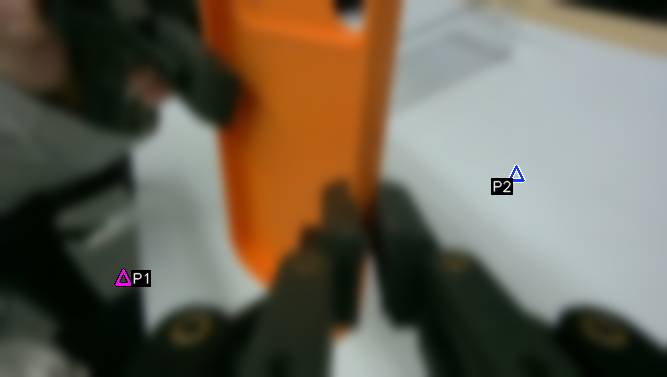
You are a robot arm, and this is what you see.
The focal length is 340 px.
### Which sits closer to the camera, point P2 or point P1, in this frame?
point P2

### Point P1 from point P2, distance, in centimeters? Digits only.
116.9

